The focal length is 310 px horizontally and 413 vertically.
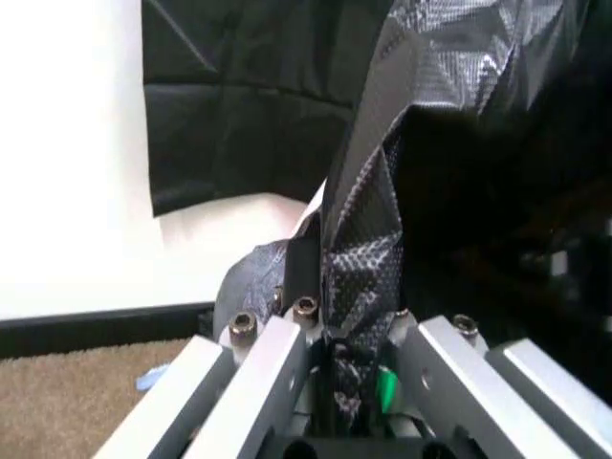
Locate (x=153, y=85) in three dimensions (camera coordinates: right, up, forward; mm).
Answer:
(-156, 115, 320)

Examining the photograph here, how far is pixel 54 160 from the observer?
351 millimetres

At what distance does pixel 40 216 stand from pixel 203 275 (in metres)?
0.21

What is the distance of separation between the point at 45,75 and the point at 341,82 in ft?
1.07

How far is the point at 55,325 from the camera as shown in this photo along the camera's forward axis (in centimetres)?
43.5

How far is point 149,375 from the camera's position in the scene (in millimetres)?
463

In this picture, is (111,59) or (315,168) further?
(315,168)

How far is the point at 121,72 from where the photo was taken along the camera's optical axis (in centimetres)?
34.0

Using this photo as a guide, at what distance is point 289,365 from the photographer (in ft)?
0.25

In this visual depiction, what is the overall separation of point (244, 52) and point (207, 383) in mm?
335

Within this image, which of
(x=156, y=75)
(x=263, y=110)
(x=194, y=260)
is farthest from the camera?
(x=194, y=260)

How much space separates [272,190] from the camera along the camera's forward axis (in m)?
0.46

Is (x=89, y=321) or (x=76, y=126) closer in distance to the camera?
(x=76, y=126)

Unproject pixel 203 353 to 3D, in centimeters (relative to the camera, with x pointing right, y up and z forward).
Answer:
(-2.5, -2.3, 7.8)

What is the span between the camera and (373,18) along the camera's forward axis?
1.218 ft

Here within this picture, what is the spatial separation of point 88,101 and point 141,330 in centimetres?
26.9

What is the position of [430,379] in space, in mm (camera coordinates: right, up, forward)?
(32, -28, 78)

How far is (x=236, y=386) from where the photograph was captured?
0.220 feet

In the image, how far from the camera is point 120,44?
329 mm

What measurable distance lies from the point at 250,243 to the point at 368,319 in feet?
1.38

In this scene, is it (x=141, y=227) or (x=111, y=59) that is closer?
(x=111, y=59)

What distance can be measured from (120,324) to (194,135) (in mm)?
267

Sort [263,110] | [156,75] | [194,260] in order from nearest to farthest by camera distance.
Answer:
[156,75] → [263,110] → [194,260]
